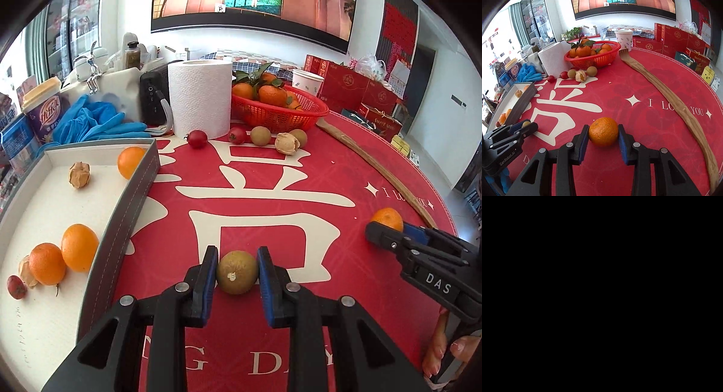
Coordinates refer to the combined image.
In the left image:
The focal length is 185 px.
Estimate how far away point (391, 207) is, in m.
0.181
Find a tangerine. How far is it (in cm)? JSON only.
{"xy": [387, 218], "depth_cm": 12.8}
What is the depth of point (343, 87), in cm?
100.0
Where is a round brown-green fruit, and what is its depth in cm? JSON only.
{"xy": [237, 272], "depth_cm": 9.8}
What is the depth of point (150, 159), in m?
0.151
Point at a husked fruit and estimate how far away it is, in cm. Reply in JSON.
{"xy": [286, 143], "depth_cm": 20.0}
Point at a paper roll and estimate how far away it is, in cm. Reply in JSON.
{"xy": [199, 96], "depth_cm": 17.6}
